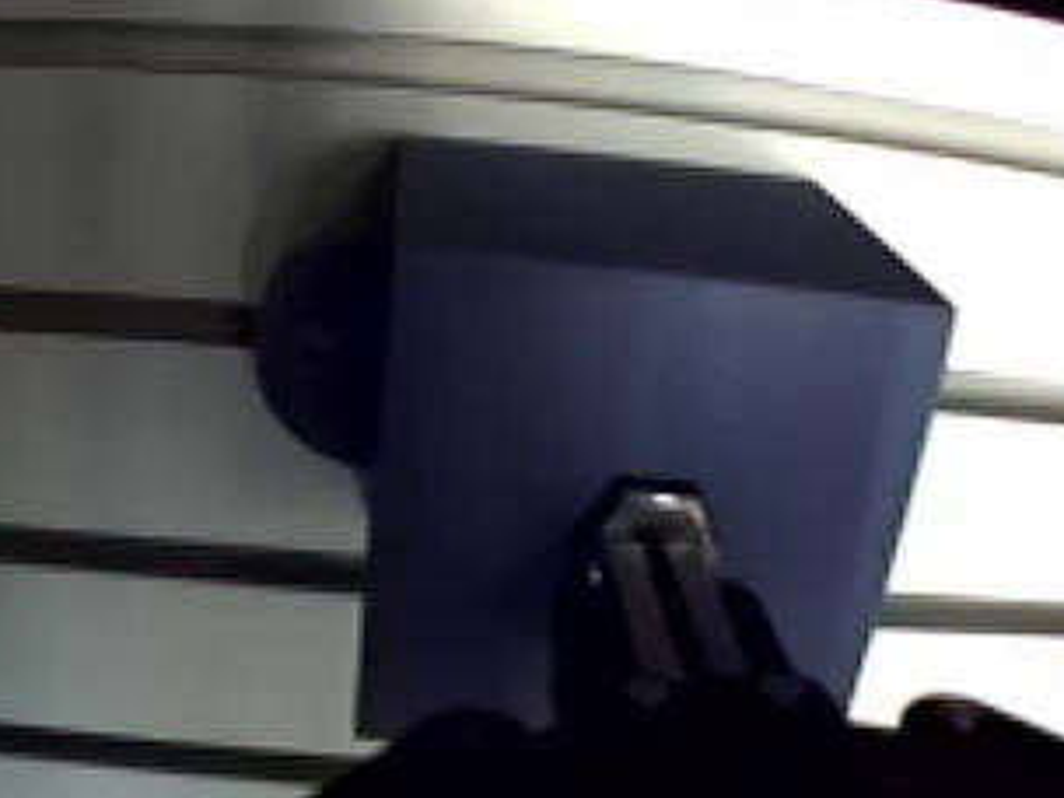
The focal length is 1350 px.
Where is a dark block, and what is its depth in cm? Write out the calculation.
Position in the image: (663, 323)
Opposite edges: (380, 436), (915, 458)
Size in the image = sqrt((915 - 380)**2 + (458 - 436)**2) = 535 px
True size ~ 7.3 cm
Depth = focal length * true size / size in the image = 1350 * 7.3 / 535 = 18.4 cm
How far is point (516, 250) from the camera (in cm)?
16.8
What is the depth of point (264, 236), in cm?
23.5
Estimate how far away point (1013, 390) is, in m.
0.252
